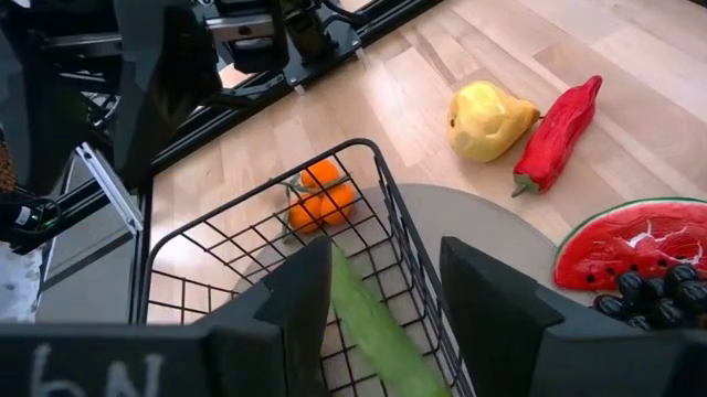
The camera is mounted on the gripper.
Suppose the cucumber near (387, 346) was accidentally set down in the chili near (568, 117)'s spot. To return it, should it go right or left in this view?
left

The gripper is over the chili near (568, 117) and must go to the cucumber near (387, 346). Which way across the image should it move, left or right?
left

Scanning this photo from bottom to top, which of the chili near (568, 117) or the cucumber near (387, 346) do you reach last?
the chili

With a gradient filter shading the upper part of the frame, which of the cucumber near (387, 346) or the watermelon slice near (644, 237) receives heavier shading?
the watermelon slice

